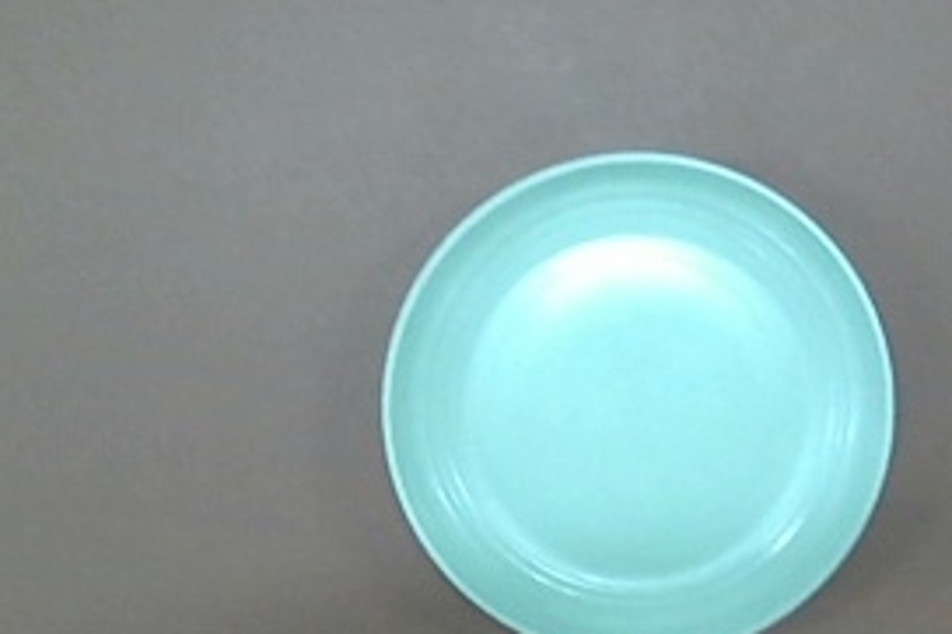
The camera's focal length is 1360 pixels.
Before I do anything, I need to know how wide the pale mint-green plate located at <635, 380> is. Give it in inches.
approximately 7.7in
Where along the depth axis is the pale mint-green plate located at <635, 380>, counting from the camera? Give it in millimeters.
approximately 544mm
